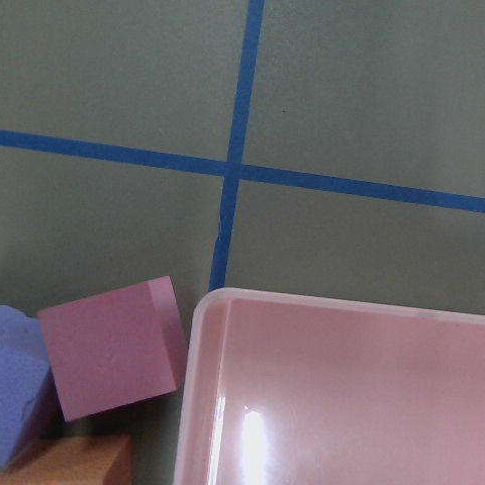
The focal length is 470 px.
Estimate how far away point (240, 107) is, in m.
0.309
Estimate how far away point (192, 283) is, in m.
0.306
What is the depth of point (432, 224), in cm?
31.7
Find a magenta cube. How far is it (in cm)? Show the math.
Pixel: (116, 346)
Edge pixels: (102, 294), (132, 402)
Size in the image = sqrt((132 - 102)^2 + (402 - 294)^2) = 112 px
True size: about 5.9 cm
Depth = focal length * true size / size in the image = 470 * 5.9 / 112 = 24.8 cm
